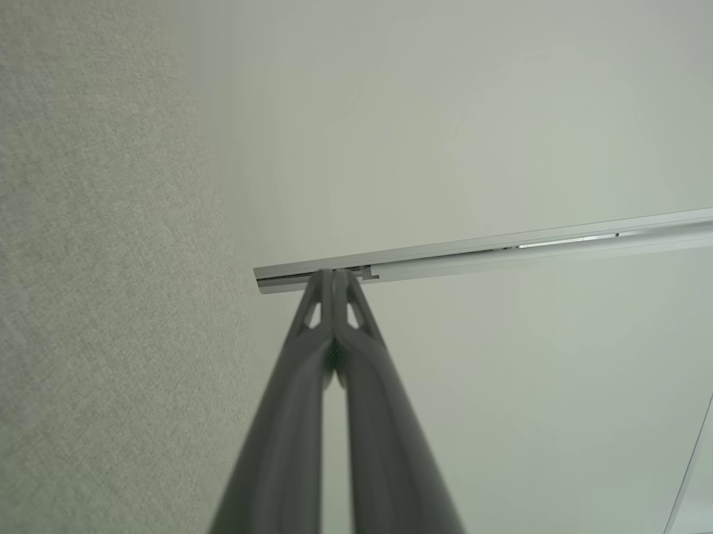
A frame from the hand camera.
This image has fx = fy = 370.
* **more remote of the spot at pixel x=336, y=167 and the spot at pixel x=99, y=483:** the spot at pixel x=336, y=167
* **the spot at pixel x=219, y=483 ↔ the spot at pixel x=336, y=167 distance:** 528 mm
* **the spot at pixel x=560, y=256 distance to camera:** 738 mm
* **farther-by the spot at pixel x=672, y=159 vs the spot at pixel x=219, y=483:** 385 mm
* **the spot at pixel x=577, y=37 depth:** 570 mm
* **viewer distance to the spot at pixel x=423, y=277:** 774 mm
